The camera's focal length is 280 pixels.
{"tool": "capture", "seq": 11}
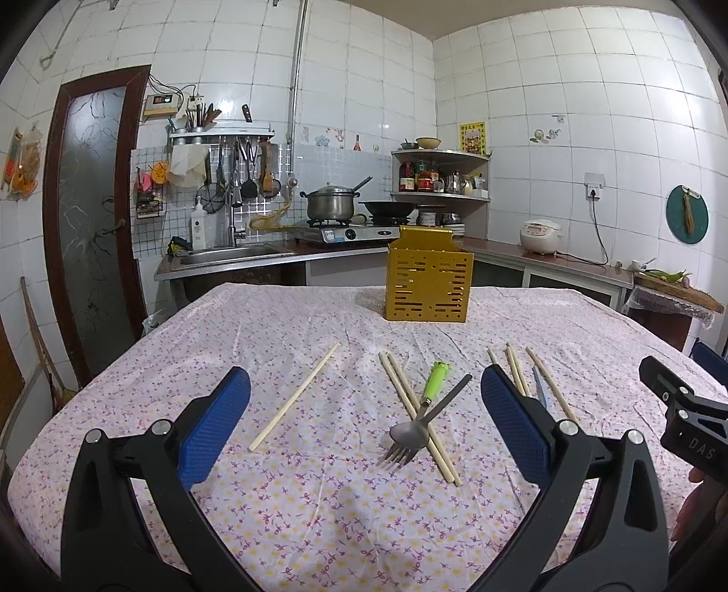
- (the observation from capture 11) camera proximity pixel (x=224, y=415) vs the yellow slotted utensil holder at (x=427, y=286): pixel (x=224, y=415)
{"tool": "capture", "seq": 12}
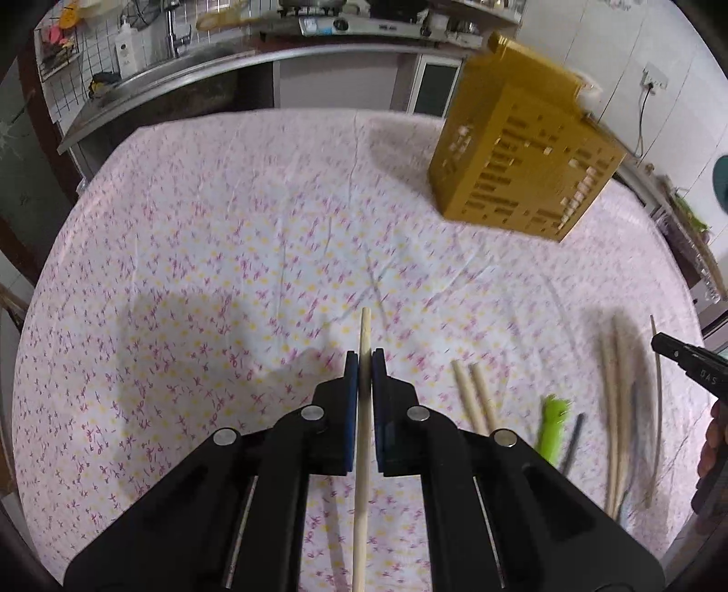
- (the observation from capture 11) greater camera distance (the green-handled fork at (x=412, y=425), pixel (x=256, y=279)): pixel (x=256, y=279)
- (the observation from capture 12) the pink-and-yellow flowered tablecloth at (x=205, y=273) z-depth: 0.171 meters
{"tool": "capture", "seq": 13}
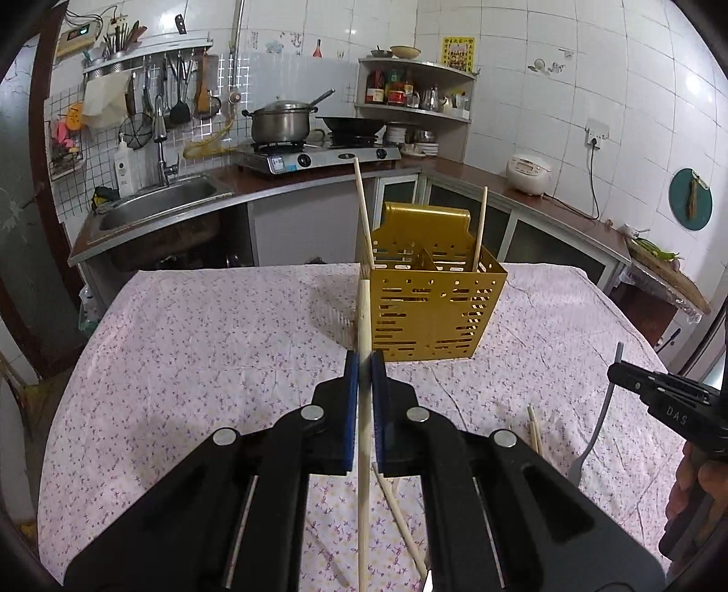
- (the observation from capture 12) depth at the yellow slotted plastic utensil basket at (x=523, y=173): 0.185 meters
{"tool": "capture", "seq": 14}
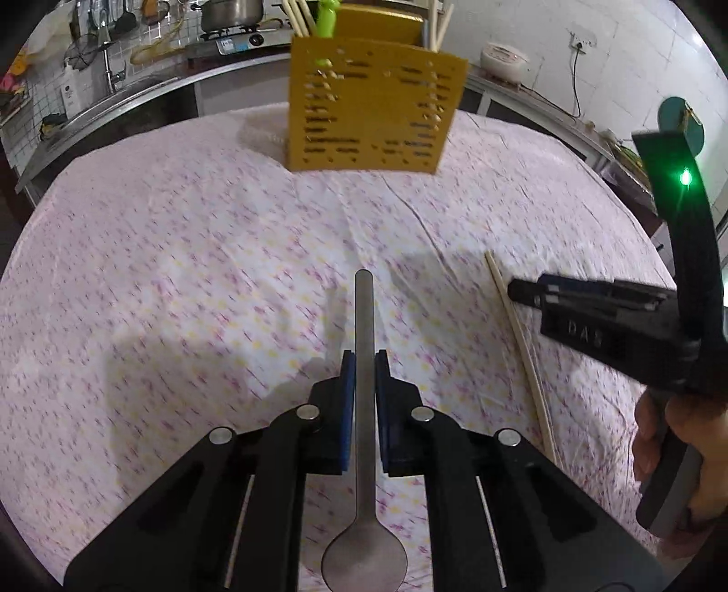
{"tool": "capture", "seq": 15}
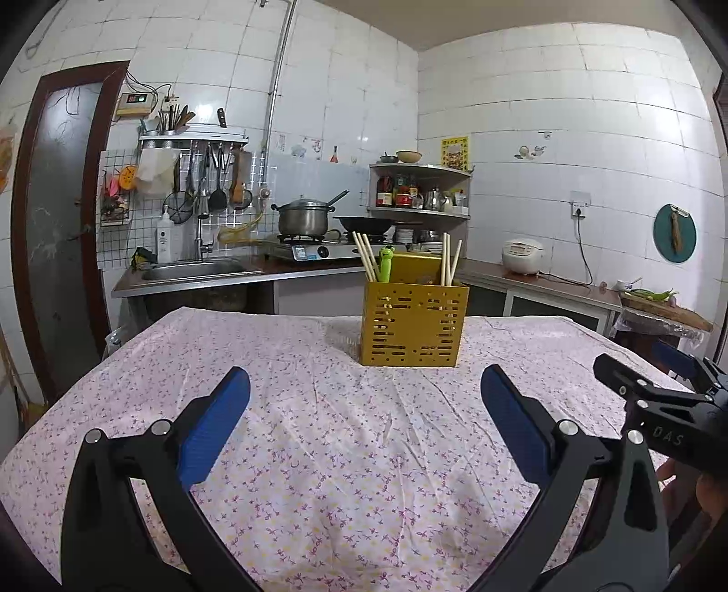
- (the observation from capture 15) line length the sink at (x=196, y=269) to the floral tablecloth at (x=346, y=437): 1.113 meters
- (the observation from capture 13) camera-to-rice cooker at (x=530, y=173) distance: 1.119 meters
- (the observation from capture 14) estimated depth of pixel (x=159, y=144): 0.258 meters
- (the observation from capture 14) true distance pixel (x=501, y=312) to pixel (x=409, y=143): 0.177 meters
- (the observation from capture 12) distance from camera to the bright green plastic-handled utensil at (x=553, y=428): 0.142 meters
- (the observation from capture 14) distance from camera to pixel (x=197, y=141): 0.261 meters
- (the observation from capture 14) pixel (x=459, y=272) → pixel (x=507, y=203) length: 0.134 meters
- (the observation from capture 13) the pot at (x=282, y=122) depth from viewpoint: 0.918 meters
